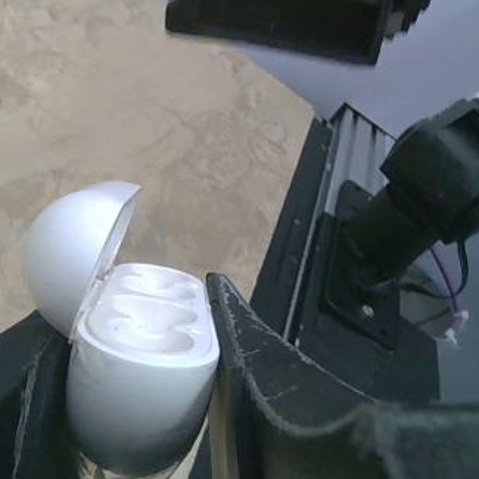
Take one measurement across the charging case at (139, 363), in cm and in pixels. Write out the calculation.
Real size: about 5.2 cm
Edge pixels: (86, 189), (170, 465)
Size in pixels = sqrt((170 - 86)^2 + (465 - 189)^2) = 288 px
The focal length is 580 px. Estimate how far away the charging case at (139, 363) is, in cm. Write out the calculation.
Distance from the camera = focal length * real size / size in pixels = 580 * 5.2 / 288 = 10.5 cm
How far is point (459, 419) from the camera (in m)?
0.033
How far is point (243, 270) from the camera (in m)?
0.421
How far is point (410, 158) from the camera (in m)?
0.429
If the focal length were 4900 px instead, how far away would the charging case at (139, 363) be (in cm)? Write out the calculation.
Distance from the camera = focal length * real size / size in pixels = 4900 * 5.2 / 288 = 88.5 cm
